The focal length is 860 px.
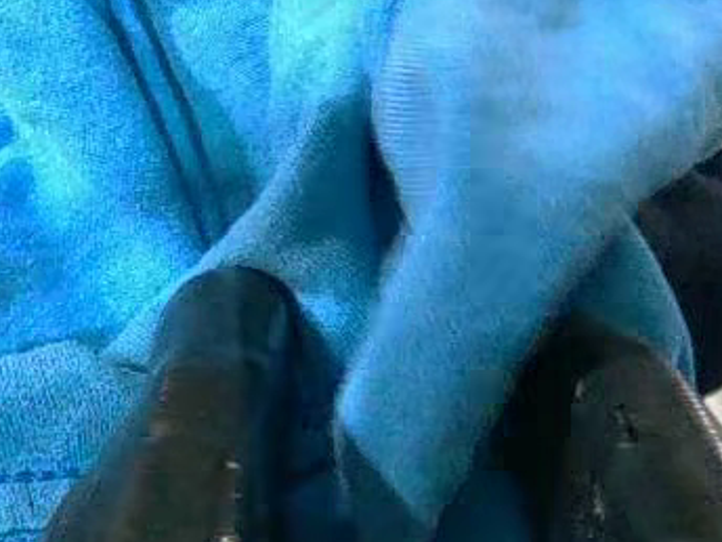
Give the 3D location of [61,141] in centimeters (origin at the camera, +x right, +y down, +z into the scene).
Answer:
(-4.0, -1.7, 11.2)

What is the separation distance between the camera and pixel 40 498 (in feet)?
0.300

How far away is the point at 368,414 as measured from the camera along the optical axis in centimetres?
7.4

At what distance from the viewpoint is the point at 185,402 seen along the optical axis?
0.068 meters

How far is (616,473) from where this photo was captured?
65 millimetres

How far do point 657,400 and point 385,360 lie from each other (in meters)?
0.023

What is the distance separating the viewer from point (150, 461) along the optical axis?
6.3 centimetres

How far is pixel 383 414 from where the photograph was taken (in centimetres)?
7.4

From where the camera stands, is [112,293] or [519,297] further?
[112,293]

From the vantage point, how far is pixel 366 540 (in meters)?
0.077

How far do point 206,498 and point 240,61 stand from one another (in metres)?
0.071

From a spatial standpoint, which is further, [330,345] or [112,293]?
[112,293]

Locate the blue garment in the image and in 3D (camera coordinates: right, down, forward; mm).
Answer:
(192,80), at (-24, -26, 117)

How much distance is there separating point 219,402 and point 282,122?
4.7cm

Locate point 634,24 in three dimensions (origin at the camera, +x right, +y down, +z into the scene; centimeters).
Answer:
(2.8, -2.5, 8.5)

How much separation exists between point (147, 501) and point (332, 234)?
0.039m

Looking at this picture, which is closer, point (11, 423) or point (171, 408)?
point (171, 408)

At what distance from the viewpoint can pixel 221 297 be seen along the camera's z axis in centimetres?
8.4
